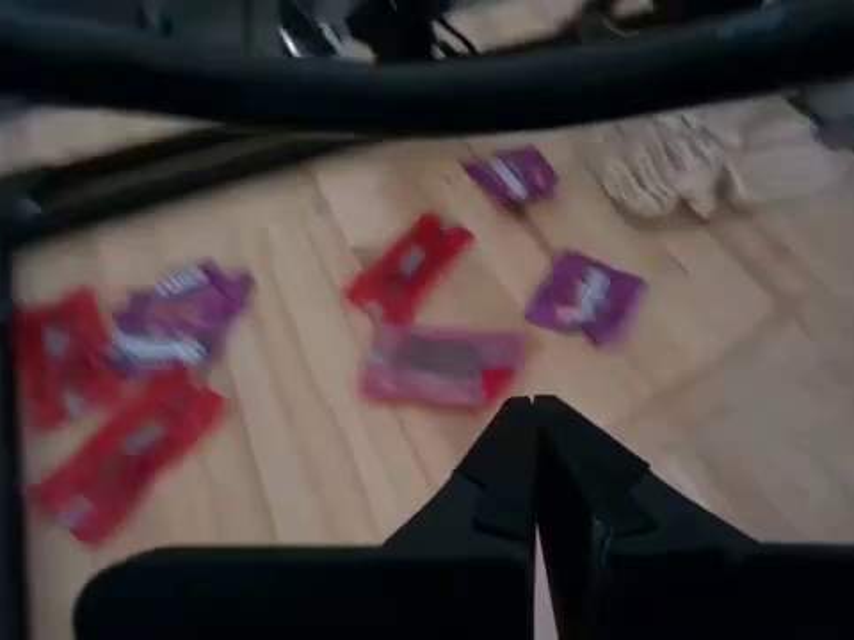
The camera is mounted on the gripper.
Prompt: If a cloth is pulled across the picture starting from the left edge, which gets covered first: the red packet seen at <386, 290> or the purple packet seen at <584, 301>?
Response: The red packet.

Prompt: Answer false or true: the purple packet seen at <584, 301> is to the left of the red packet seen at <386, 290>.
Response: False.

